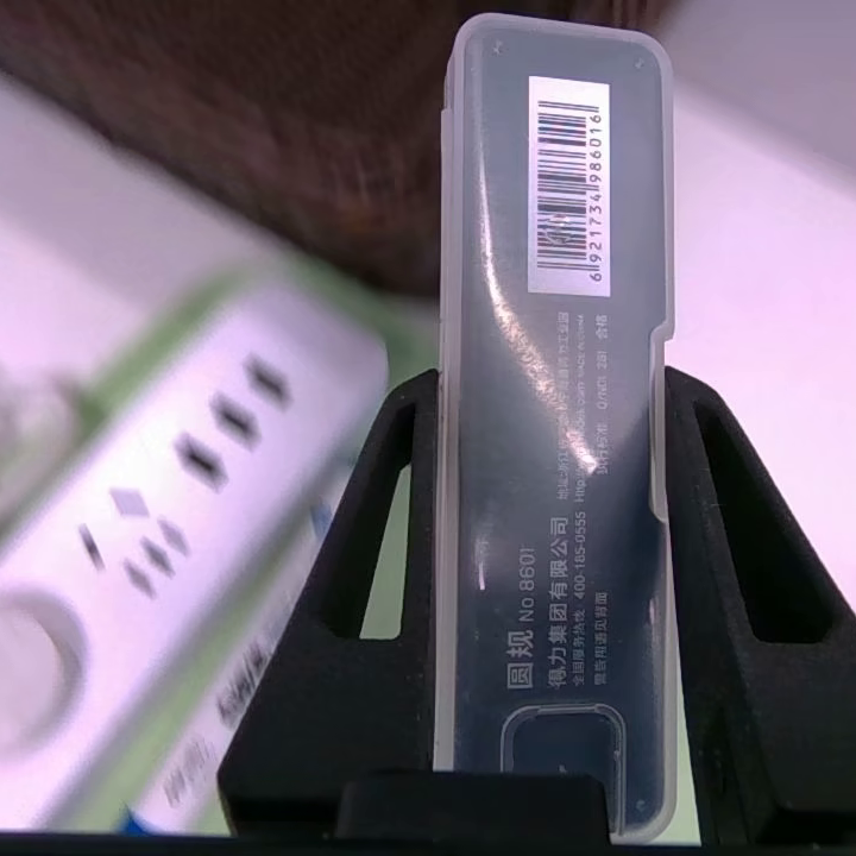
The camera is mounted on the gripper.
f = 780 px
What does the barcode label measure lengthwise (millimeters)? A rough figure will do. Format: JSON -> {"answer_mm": 34}
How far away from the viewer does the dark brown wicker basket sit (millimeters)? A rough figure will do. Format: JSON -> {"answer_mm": 308}
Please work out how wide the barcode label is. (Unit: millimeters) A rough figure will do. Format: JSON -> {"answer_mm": 13}
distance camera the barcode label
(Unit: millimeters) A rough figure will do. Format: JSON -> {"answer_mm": 123}
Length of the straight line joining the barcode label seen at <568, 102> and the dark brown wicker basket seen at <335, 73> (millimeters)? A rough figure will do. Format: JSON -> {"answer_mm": 219}
